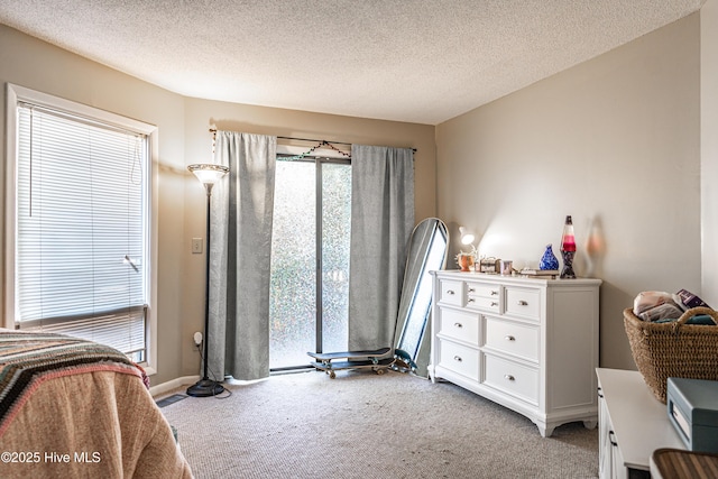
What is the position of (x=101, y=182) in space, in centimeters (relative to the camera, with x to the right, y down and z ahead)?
(-184, -41, 311)

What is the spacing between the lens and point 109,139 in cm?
318

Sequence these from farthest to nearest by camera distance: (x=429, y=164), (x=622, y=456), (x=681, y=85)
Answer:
(x=429, y=164)
(x=681, y=85)
(x=622, y=456)

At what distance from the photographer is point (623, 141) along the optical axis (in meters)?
2.73

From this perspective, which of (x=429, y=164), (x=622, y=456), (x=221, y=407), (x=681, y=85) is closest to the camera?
(x=622, y=456)

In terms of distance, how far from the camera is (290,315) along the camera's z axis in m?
4.16

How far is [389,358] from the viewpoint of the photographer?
4.29 metres

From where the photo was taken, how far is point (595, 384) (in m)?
2.82

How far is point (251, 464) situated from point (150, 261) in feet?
6.11

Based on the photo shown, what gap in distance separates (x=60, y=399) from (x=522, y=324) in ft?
8.50

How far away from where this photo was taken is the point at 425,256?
14.1ft

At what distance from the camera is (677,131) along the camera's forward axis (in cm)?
243

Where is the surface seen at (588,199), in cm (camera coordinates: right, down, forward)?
(155, -27, 295)

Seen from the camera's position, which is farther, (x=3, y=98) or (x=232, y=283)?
(x=232, y=283)

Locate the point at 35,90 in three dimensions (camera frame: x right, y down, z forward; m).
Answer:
(-1.98, -0.91, 2.67)

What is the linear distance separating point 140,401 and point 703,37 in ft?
9.99

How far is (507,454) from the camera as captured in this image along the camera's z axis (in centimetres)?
247

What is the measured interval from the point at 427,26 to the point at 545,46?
2.68 ft

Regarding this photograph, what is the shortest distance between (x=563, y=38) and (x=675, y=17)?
1.82 feet

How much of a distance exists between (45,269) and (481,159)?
11.3 ft

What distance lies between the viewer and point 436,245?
4305mm

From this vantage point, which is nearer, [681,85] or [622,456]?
[622,456]
